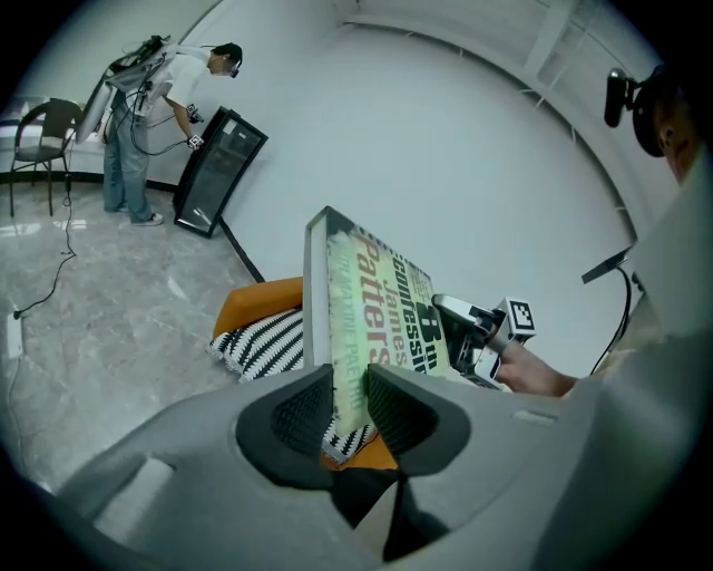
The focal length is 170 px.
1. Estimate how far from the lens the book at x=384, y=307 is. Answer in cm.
15
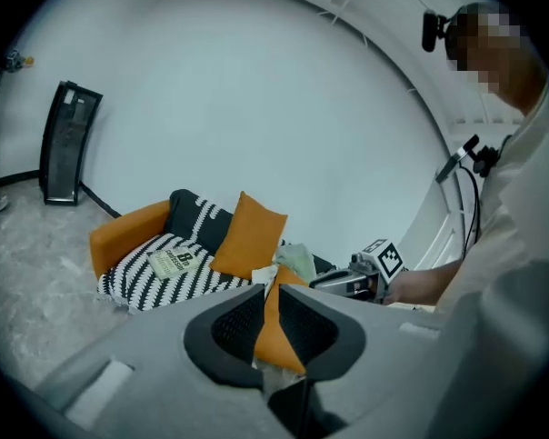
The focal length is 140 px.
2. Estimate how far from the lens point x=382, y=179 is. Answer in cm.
95
